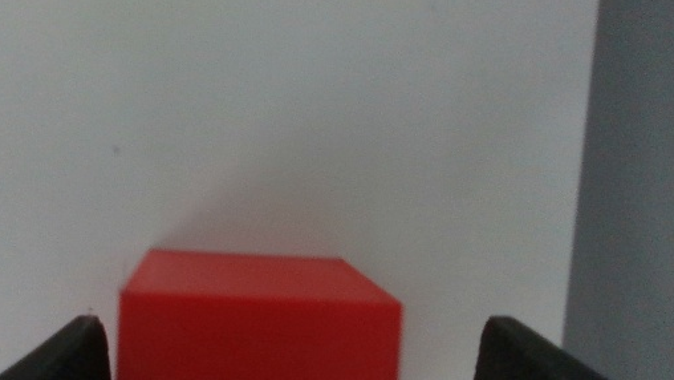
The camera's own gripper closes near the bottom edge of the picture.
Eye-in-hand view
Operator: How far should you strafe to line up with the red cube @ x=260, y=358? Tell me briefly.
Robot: Maybe 0.005m left.
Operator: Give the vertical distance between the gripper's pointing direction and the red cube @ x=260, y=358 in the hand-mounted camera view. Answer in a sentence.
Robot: Nudge it 0.007m up.
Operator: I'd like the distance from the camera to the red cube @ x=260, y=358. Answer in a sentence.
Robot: It's roughly 0.111m from the lens.
